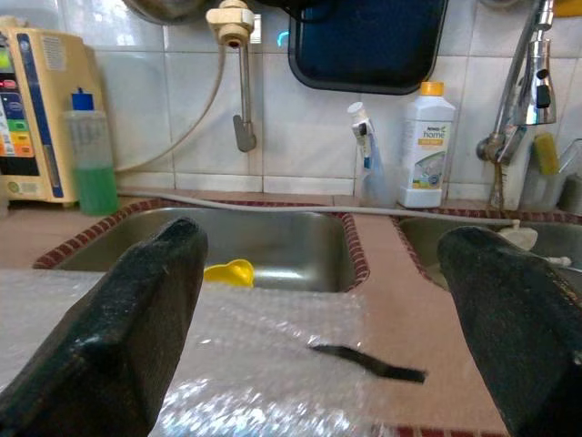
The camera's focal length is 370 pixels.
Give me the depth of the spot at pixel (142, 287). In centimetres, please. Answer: 6.6 centimetres
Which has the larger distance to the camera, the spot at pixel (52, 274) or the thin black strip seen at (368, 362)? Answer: the spot at pixel (52, 274)
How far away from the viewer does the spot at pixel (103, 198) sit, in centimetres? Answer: 61.3 centimetres
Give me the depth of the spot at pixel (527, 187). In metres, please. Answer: 0.658 metres
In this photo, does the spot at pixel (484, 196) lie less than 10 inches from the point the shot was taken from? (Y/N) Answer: N
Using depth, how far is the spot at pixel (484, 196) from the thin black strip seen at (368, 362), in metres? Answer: 0.577 metres
